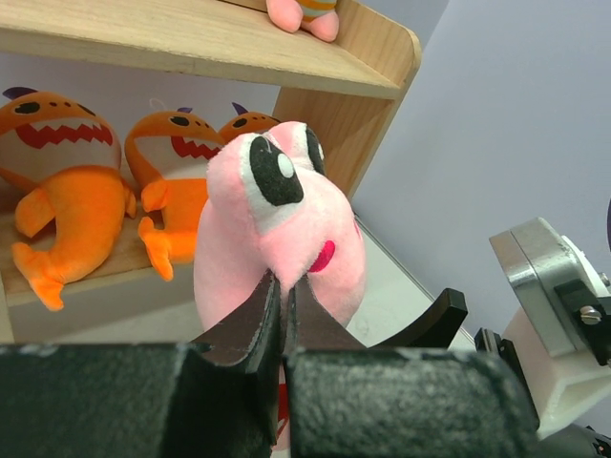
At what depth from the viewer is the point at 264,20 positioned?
0.429 metres

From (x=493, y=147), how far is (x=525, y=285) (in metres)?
0.723

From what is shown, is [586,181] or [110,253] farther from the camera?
[586,181]

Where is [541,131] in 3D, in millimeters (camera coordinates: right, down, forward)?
(442, -189, 688)

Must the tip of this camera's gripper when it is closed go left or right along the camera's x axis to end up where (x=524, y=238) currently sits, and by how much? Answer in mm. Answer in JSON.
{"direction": "right", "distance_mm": 92}

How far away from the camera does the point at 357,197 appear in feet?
3.466

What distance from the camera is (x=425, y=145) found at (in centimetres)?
87.4

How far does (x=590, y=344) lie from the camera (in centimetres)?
12.9

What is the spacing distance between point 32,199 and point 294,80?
25.7cm

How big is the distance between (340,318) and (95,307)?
516mm

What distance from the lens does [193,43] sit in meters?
0.279

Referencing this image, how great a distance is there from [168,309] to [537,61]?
781 millimetres

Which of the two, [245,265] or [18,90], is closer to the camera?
[245,265]

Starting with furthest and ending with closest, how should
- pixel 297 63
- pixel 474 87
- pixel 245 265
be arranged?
pixel 474 87, pixel 297 63, pixel 245 265

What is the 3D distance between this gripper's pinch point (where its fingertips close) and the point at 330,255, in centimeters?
1.9

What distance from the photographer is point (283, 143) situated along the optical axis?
0.589ft

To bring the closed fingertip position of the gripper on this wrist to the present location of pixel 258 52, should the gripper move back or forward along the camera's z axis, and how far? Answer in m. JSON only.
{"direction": "forward", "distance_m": 0.173}

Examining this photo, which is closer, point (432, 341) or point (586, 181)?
point (432, 341)

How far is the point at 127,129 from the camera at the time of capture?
0.556 metres

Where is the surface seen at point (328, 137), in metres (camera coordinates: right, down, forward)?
(0.034, -0.129, 0.509)

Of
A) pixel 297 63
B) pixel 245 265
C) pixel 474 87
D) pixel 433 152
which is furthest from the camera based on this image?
pixel 433 152

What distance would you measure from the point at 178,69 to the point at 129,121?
342mm

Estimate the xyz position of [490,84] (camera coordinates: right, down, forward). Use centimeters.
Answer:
(37.4, -29.8, 74.5)

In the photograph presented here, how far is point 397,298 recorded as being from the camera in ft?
2.685

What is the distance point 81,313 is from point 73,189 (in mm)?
285

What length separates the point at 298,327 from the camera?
87 millimetres

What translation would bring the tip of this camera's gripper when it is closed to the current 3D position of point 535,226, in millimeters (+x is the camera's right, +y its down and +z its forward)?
(100, -20, 3)
